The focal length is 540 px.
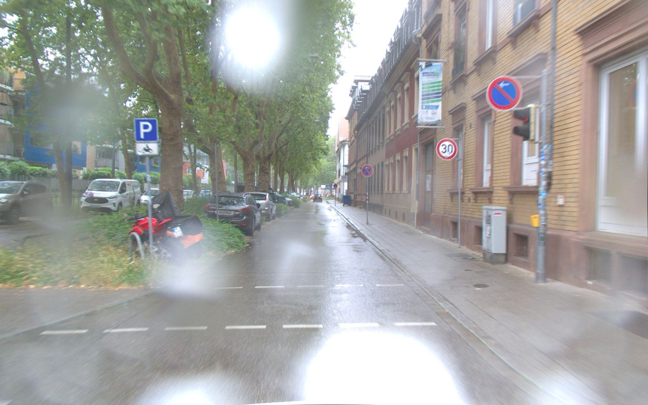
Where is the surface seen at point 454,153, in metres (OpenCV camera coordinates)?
(3.53, -1.23, 15.44)

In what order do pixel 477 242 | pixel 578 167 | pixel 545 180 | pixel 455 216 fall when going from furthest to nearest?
pixel 455 216 > pixel 477 242 > pixel 545 180 > pixel 578 167

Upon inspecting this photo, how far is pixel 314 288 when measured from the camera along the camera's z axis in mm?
9451

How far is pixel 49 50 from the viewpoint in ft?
25.7

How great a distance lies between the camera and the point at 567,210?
31.0 feet

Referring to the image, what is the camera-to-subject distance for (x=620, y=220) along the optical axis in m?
8.23

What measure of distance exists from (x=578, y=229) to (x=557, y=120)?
6.48 feet

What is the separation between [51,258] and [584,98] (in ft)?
31.4

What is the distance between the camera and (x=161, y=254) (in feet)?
37.2

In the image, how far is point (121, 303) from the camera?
27.8ft

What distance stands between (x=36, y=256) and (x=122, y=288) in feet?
6.72

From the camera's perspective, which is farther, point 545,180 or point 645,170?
point 545,180

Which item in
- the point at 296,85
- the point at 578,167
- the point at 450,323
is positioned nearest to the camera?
the point at 450,323

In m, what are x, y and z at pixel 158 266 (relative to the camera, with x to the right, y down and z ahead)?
(-3.24, 1.22, 10.30)

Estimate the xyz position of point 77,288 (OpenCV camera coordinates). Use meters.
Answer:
(-4.28, 1.44, 9.26)

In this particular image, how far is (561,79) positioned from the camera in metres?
9.74

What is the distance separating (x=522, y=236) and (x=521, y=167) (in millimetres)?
1452

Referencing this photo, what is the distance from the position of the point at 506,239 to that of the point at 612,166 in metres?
3.68

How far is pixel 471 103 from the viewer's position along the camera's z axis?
9861 mm

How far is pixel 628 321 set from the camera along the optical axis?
642 centimetres

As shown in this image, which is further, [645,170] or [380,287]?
[380,287]

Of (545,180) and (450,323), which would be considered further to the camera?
(545,180)

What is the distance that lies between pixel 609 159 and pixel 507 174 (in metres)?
3.99
